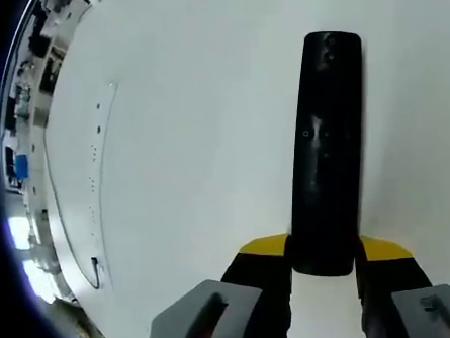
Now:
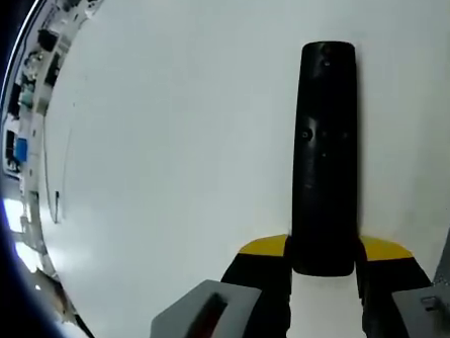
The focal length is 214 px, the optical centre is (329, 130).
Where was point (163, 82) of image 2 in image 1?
[415, 121]
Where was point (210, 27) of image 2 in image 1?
out of view
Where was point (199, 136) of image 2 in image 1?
out of view
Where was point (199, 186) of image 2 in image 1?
out of view
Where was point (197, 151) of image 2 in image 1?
out of view
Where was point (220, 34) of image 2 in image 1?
out of view
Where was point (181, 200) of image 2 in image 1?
out of view
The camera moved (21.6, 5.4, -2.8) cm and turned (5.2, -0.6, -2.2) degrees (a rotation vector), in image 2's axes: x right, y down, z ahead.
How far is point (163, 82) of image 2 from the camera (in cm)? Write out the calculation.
Match in image 1: (415, 121)
Lens distortion: too large to triangulate
Depth ~ 15.7 cm
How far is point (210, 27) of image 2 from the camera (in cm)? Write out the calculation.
Match in image 1: out of view, so can't triangulate
Depth ~ 16.8 cm
